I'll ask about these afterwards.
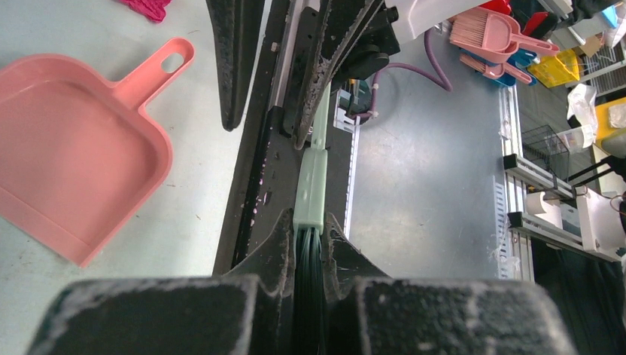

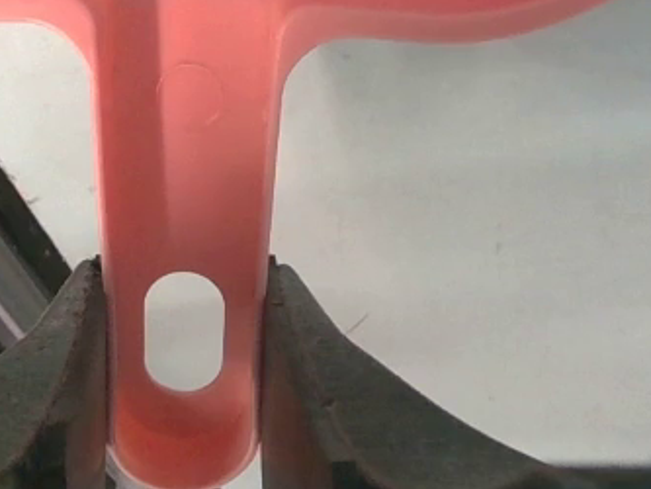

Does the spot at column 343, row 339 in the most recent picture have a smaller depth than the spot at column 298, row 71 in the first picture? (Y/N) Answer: Y
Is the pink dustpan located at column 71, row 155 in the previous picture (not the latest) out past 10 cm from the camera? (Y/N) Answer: Y
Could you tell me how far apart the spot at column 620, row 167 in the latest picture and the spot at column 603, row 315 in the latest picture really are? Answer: 6.5 cm
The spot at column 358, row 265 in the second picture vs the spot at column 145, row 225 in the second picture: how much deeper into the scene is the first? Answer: 11.7 cm
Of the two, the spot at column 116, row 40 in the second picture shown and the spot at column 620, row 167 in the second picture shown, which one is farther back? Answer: the spot at column 620, row 167 in the second picture shown
